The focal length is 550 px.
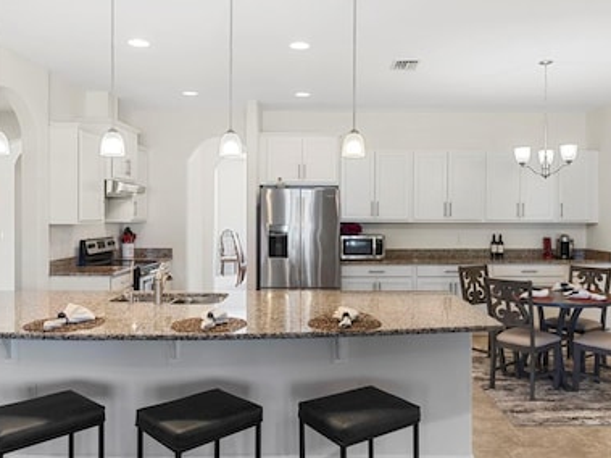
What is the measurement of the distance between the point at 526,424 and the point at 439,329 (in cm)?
162

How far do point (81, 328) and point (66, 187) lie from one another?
8.40 ft

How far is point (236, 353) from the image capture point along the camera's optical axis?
294 centimetres

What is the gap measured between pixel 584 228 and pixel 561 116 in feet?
4.48

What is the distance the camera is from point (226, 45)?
3944 millimetres

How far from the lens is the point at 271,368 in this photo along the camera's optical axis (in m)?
2.96

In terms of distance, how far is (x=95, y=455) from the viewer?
3058 millimetres

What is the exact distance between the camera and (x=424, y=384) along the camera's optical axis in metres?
2.97

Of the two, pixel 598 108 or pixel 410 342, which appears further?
pixel 598 108

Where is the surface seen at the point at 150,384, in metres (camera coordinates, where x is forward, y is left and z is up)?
(2.98, 0.82, -0.83)

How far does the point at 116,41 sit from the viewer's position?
3867mm

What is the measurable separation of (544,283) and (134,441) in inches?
186

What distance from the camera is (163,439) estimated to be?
2.24 m

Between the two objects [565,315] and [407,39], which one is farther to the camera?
[565,315]

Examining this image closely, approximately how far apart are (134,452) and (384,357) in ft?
4.73

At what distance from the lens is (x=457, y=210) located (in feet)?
20.4

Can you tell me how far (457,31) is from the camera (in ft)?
11.7

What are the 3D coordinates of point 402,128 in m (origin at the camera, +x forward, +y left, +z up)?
(6.41, -1.15, 1.20)

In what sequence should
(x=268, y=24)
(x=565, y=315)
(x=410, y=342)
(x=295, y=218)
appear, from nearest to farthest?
(x=410, y=342), (x=268, y=24), (x=565, y=315), (x=295, y=218)

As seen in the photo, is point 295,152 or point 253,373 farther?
point 295,152

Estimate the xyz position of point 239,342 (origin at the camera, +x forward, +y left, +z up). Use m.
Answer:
(2.92, 0.34, -0.60)

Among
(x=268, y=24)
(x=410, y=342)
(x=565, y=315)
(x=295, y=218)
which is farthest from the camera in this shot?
(x=295, y=218)

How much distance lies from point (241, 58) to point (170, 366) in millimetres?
2457
